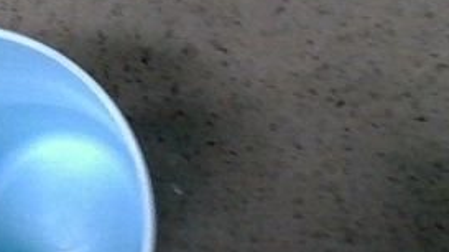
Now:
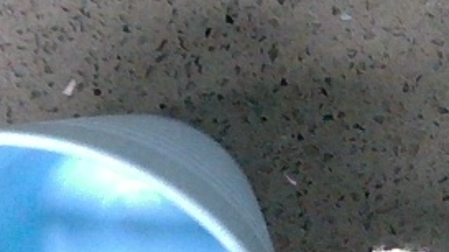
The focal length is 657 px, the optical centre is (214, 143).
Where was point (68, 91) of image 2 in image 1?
hidden
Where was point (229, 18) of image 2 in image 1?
[144, 60]
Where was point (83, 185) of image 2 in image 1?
[10, 174]
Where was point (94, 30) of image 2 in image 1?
hidden
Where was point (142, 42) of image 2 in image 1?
hidden
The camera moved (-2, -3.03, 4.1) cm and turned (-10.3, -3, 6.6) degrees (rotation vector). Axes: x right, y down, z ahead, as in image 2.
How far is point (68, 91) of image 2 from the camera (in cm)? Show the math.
Match in image 1: hidden, so can't triangulate
Estimated depth ≈ 16.4 cm
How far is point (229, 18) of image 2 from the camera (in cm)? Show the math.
Match in image 1: (144, 60)
Lens distortion: small
Corrected for the turn = (144, 60) rotated by (10.3, 3, -6.6) degrees = (160, -56)
Disparity in y = -56 − 18 = -74 px
Pixels from centre = -56 − 143 = -199 px
Depth = (focal length × move down − pixels from centre × move ahead) ÷ disparity = (657 × (-3.03) − (-199) × 4.1) ÷ (-74) = (-1990.71 − (-815.9)) ÷ (-74) = -1174.81 ÷ (-74) = 15.9 cm
